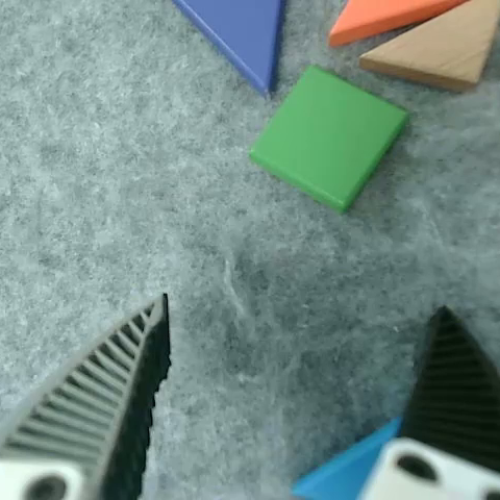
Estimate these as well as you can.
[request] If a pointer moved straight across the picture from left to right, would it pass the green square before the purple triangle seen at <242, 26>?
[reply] no
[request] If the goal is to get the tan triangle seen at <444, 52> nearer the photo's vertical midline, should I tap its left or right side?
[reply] right
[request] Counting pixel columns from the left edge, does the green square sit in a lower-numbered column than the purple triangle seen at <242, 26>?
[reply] no
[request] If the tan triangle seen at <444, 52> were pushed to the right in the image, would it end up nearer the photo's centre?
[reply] no
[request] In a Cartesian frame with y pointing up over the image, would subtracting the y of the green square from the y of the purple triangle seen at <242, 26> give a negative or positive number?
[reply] positive
